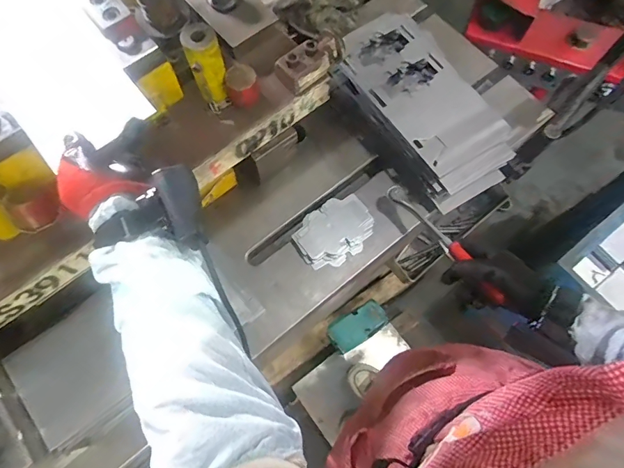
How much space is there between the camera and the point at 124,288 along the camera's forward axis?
31.4 cm

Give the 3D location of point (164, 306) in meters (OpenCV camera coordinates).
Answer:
(-0.111, 0.055, 0.304)

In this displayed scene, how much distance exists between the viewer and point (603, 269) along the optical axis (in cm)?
127.6

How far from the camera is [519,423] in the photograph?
25.2 centimetres

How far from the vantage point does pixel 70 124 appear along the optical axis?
0.435 metres

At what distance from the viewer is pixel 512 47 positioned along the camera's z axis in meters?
1.077

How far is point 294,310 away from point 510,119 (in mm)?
508

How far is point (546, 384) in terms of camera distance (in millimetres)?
269

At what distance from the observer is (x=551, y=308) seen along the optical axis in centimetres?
45.9

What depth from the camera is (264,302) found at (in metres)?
0.581

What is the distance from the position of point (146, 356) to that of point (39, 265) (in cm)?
27.8

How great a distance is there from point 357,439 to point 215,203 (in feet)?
1.295

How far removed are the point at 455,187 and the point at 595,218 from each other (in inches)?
46.86

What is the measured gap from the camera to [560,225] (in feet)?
5.384

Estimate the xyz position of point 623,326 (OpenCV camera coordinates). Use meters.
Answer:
(0.325, 0.097, 0.424)

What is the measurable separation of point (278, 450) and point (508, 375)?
32.7 cm

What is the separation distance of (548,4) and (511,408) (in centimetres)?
258.7

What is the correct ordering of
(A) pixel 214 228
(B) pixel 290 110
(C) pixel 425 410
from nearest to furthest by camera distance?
(C) pixel 425 410 → (B) pixel 290 110 → (A) pixel 214 228

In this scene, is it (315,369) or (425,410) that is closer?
(425,410)

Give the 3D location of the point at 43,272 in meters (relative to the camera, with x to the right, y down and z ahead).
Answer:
(-0.316, 0.045, 0.477)

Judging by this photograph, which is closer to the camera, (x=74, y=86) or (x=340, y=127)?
(x=74, y=86)

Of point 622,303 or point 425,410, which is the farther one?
point 622,303

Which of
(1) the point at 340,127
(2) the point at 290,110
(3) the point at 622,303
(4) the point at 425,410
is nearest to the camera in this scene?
(4) the point at 425,410
